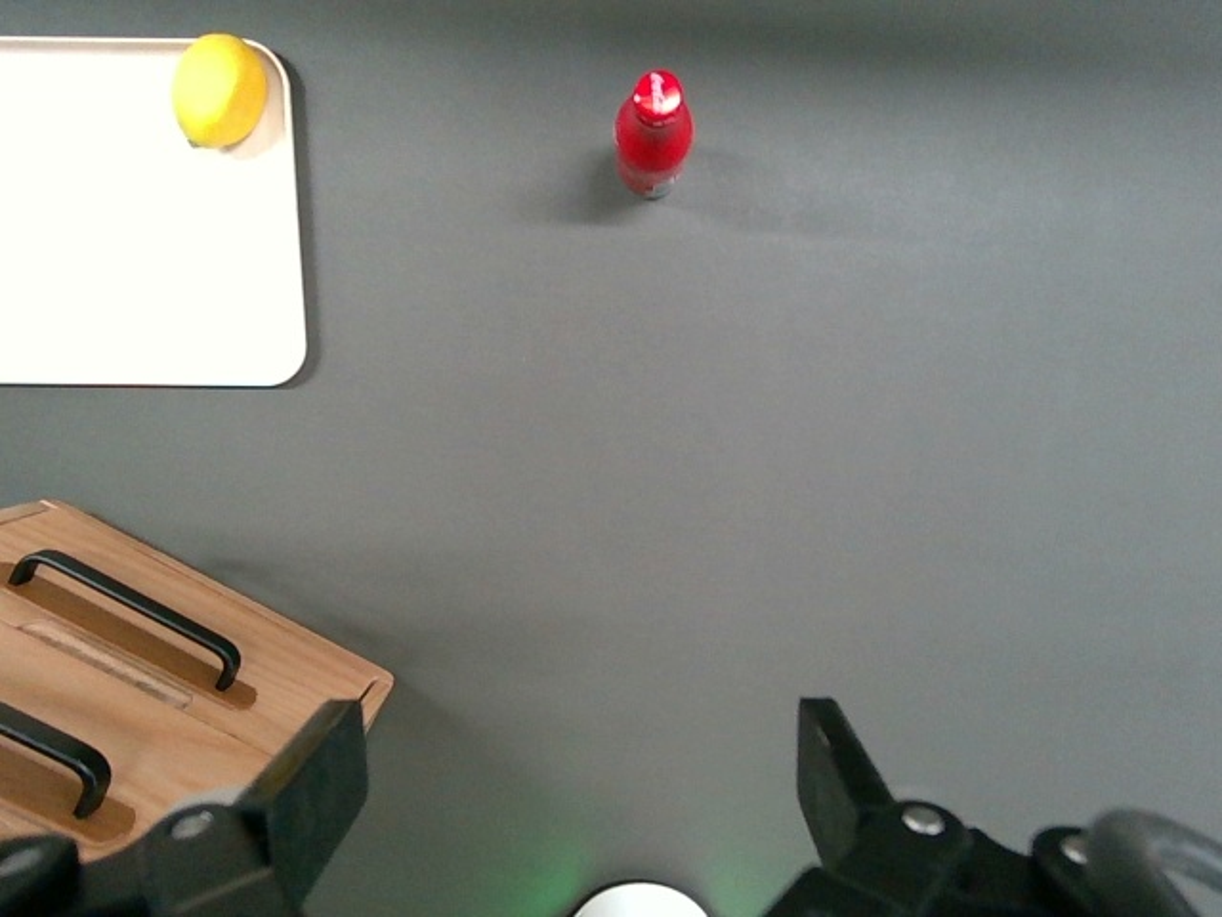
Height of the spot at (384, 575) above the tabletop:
0.0 cm.
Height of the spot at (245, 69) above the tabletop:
3.5 cm.
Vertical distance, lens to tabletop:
61.1 cm.
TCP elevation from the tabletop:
46.6 cm.
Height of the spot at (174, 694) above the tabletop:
18.7 cm.
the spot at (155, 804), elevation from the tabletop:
26.3 cm.
